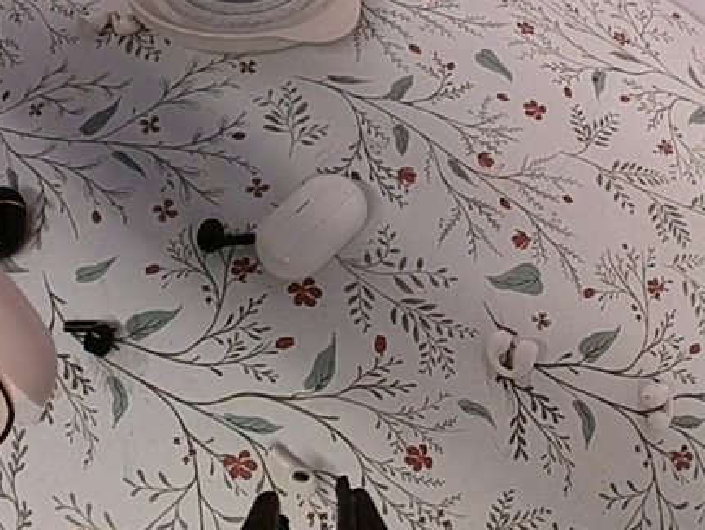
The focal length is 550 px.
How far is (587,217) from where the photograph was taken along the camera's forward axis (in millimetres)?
327

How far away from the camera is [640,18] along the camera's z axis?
0.41 metres

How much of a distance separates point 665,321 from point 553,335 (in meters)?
0.08

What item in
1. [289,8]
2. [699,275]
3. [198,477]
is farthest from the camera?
[289,8]

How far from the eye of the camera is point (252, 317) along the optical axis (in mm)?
285

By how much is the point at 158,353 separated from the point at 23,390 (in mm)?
182

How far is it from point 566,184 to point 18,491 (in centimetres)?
36.5

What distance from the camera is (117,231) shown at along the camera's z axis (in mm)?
294

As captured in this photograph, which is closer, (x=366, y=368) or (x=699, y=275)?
(x=366, y=368)

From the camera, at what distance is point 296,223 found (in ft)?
0.92

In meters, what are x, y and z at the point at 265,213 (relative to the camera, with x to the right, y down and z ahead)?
(-0.049, -0.029, 0.306)

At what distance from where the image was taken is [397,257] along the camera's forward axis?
1.001 feet

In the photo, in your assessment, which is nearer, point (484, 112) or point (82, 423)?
point (82, 423)

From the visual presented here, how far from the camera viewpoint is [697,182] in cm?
34.8

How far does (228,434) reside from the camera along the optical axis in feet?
0.86

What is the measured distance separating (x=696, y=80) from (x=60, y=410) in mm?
514

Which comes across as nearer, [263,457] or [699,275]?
[263,457]

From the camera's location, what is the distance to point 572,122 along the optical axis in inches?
13.91

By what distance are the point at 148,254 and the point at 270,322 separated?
0.08m

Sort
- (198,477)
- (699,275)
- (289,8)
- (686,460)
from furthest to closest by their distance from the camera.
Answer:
(289,8) > (699,275) > (686,460) > (198,477)

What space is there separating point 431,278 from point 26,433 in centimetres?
23.4

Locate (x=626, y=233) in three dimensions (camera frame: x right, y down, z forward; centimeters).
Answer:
(17.6, -1.8, 32.6)

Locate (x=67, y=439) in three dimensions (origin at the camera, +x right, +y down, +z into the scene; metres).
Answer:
(-0.144, 0.092, 0.249)
